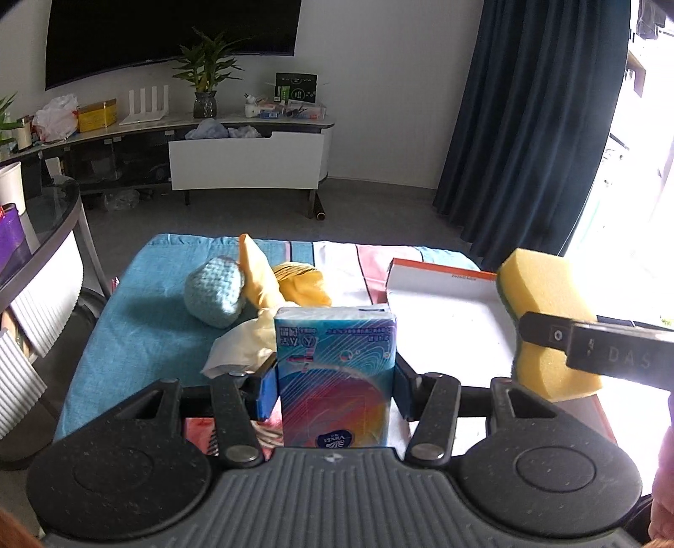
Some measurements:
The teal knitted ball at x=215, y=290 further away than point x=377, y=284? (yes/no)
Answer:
No
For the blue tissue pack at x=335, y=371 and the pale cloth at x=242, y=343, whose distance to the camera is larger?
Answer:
The pale cloth
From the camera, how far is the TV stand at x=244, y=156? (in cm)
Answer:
105.9 centimetres
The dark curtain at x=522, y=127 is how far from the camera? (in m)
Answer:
0.932 metres
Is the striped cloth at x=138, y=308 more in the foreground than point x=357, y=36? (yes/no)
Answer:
Yes
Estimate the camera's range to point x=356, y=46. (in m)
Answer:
1.164 metres
